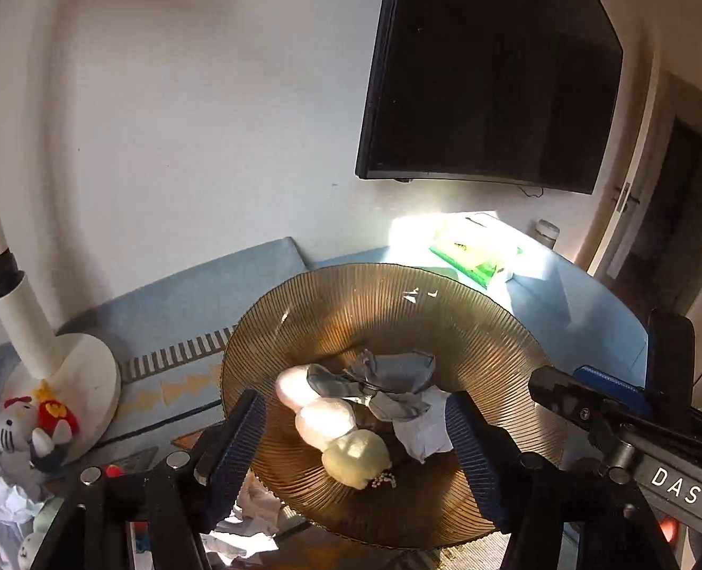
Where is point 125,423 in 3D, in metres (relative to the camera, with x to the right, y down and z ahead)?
(-0.198, 0.116, 0.216)

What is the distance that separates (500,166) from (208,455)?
50.3cm

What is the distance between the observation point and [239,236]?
14.94 inches

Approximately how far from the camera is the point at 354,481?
194mm

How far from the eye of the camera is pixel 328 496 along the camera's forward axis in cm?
18.2

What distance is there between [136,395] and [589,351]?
1.925 feet

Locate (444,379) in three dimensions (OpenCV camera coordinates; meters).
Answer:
(0.096, 0.095, 0.311)

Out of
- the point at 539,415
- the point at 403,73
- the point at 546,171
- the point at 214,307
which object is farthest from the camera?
the point at 546,171

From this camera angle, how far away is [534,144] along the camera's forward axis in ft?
1.528

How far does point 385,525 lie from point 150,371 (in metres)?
0.252

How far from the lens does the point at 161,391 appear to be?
253 mm

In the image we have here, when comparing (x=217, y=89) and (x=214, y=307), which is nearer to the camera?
(x=217, y=89)

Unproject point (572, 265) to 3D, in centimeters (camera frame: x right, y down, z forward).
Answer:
(36.0, -3.8, 44.2)

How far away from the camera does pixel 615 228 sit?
126.5cm

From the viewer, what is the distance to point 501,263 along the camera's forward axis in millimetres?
470

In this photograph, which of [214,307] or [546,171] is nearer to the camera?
[214,307]

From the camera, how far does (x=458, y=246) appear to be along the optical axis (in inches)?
20.08

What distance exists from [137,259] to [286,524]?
0.306 m

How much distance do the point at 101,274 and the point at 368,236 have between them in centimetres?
38.6

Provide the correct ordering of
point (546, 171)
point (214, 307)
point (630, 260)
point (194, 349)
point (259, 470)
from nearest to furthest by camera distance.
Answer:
point (259, 470), point (194, 349), point (214, 307), point (546, 171), point (630, 260)

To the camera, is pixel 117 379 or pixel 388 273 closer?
pixel 117 379

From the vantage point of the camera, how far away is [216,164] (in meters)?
0.314

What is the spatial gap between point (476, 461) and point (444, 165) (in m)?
0.354
